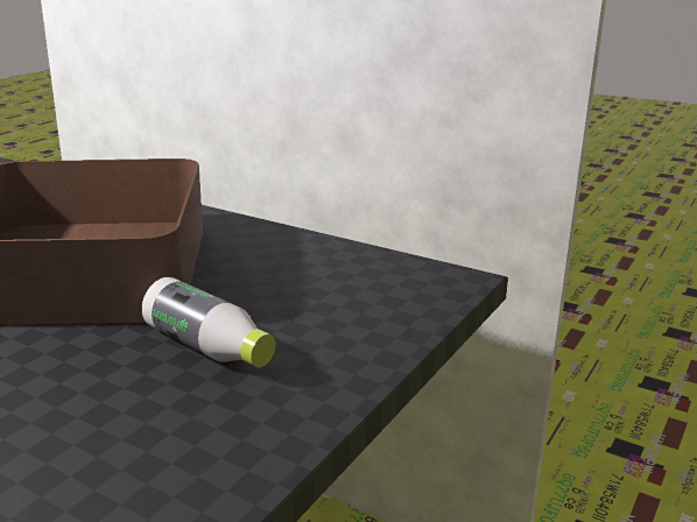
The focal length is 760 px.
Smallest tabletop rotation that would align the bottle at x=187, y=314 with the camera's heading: 52 degrees
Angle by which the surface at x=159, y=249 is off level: 90 degrees
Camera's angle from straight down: 66 degrees
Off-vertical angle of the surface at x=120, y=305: 0 degrees
